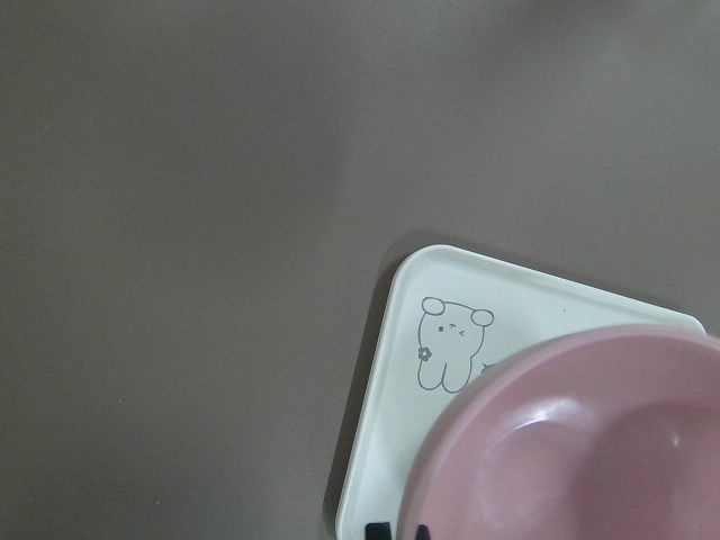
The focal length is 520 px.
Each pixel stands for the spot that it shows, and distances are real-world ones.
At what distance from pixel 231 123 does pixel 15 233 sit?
5.02 inches

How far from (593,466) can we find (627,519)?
0.025 m

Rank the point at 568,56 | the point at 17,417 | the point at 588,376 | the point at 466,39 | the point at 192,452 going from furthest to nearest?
the point at 568,56 > the point at 466,39 > the point at 192,452 > the point at 17,417 > the point at 588,376

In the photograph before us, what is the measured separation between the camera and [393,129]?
1.122 feet

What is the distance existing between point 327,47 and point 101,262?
0.184 meters

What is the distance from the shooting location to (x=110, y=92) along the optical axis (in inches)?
11.04

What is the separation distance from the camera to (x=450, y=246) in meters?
0.353

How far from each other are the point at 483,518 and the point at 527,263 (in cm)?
22.2

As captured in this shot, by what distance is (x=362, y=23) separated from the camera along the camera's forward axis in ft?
1.081

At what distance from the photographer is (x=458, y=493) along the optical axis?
199mm

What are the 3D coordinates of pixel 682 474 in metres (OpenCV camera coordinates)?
(0.127, 0.079, 0.205)

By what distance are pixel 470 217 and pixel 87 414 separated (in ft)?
0.879

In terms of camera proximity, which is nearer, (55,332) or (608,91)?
(55,332)

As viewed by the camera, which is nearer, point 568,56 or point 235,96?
point 235,96

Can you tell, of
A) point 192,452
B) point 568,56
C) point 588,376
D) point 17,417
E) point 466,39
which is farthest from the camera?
point 568,56

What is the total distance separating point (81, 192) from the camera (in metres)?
0.278

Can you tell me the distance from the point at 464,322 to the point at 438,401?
5.8cm

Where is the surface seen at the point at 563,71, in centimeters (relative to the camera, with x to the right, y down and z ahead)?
(15.1, -15.0, 38.9)

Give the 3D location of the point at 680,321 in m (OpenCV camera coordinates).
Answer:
(0.271, 0.041, 0.443)

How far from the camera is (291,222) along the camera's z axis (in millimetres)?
321

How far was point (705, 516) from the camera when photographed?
0.666ft

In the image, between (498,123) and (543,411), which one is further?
(498,123)

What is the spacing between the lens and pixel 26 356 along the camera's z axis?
27.4 centimetres
